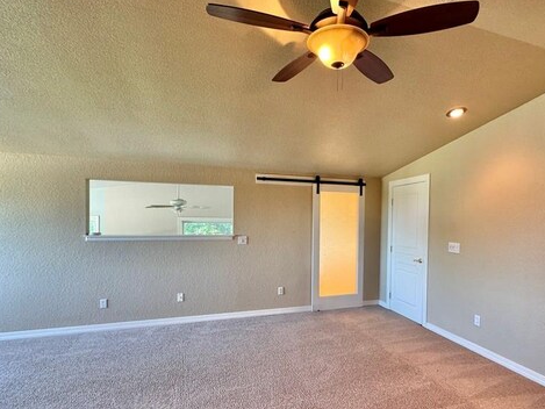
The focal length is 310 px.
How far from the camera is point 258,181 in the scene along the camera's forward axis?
4862 mm

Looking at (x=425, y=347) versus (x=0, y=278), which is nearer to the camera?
(x=425, y=347)

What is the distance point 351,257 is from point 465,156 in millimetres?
2483

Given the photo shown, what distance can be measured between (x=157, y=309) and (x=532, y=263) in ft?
15.2

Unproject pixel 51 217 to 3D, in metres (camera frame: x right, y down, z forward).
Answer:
(-2.75, 0.20, 4.30)

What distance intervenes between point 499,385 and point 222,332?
318cm

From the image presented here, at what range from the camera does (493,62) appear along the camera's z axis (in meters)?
2.34

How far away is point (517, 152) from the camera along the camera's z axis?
287 centimetres

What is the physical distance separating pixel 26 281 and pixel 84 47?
3.22 m

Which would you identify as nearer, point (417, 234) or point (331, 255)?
point (417, 234)

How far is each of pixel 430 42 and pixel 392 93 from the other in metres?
0.63

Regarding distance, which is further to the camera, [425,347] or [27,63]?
[425,347]

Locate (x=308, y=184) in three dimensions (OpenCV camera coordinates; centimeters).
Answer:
(62, -31, 502)

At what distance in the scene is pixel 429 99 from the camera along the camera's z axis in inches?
113

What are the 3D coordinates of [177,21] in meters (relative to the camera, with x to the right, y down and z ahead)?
(-0.60, -1.19, 2.21)

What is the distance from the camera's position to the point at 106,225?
4.49 metres

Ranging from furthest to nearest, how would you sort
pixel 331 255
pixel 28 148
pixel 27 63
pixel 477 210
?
pixel 331 255 > pixel 28 148 > pixel 477 210 > pixel 27 63

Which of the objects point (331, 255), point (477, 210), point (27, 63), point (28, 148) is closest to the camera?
point (27, 63)

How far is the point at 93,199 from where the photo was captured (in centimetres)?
445

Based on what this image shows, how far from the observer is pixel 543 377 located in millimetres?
2436

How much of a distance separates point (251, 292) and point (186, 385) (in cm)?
204

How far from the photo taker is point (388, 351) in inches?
130

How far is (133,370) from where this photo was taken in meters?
3.16
